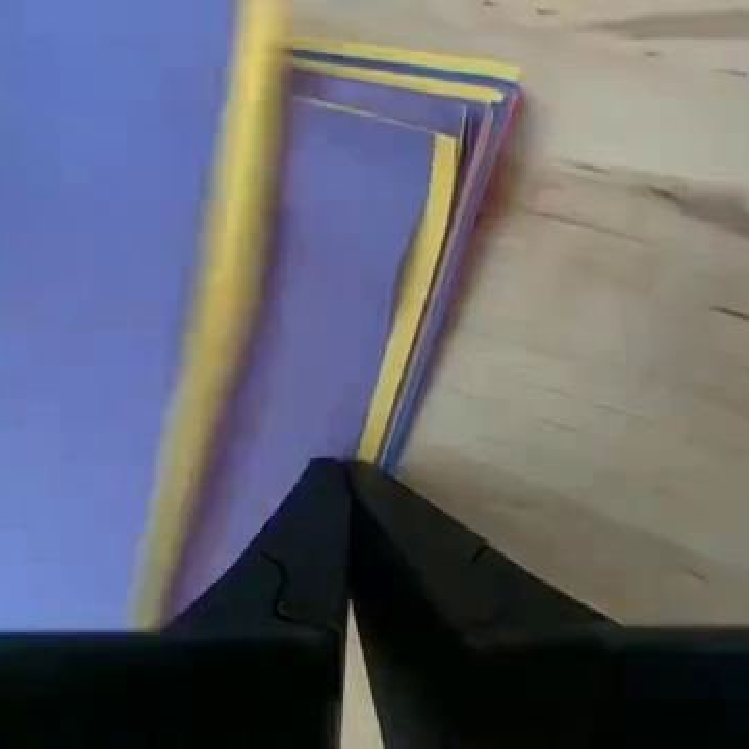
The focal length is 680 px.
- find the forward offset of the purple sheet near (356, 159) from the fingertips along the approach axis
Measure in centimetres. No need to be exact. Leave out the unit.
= 2
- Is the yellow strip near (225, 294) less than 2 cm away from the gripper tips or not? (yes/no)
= no
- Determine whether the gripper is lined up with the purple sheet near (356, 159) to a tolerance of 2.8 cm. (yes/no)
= no
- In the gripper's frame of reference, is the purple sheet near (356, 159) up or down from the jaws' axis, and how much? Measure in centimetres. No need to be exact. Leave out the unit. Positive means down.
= -5
